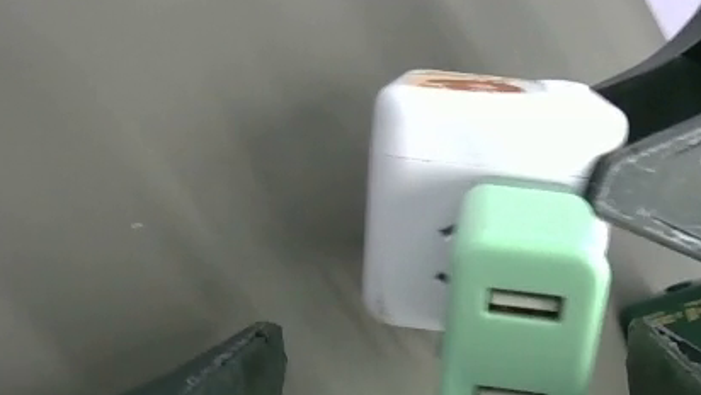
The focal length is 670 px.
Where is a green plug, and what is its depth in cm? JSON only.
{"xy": [523, 326], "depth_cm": 12.3}
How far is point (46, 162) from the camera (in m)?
0.138
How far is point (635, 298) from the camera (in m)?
0.330
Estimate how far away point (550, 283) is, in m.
0.121
